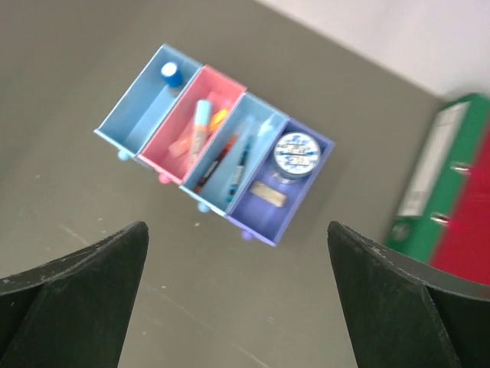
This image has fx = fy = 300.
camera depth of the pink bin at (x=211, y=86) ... 0.49 meters.
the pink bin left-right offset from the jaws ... 0.05 meters left.
